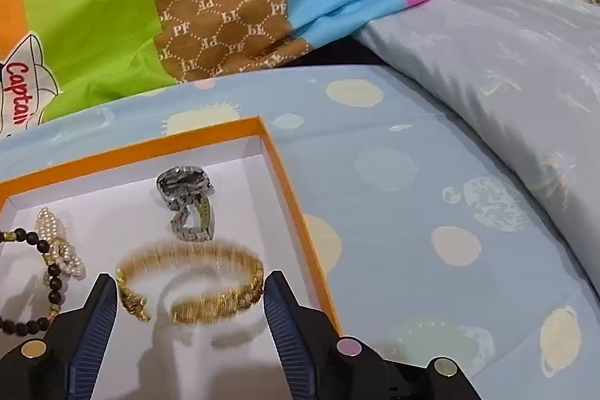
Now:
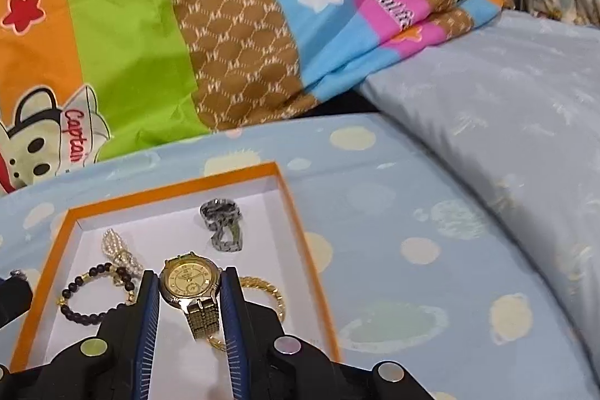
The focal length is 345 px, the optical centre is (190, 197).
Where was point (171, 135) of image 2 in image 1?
[129, 88]
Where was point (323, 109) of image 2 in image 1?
[315, 57]
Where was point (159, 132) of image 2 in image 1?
[114, 85]
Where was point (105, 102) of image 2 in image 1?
[52, 53]
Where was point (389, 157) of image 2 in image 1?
[402, 118]
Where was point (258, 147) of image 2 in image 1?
[236, 99]
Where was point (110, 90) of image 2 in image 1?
[58, 37]
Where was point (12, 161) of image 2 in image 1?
out of view
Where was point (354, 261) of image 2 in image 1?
[371, 259]
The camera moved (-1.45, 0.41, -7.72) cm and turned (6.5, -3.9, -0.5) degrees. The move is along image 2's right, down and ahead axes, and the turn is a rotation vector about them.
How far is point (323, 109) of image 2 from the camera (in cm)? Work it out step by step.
Match in image 1: (315, 57)
Lens distortion: too large to triangulate
Depth by eye ≈ 40.6 cm
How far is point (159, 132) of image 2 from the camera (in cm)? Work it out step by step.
Match in image 1: (114, 85)
Lens distortion: too large to triangulate
Depth by eye ≈ 42.0 cm
